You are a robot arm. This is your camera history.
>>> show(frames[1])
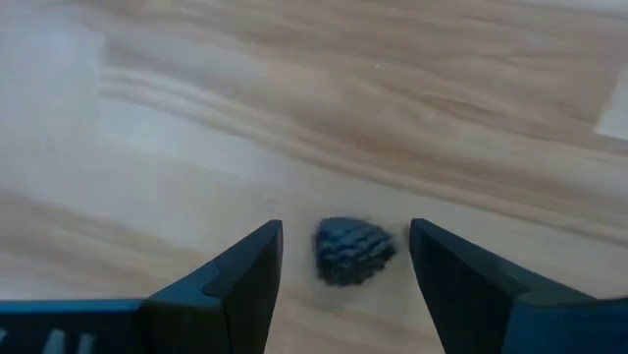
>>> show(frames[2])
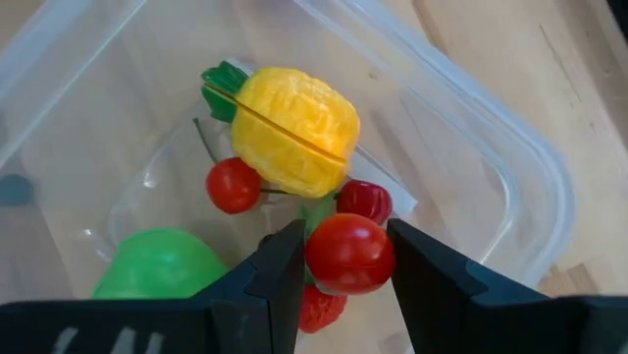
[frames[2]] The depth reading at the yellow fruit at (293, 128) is 4.7 inches.
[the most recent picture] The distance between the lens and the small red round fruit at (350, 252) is 3.4 inches.
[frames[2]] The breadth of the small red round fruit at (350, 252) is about 1.0 inches.
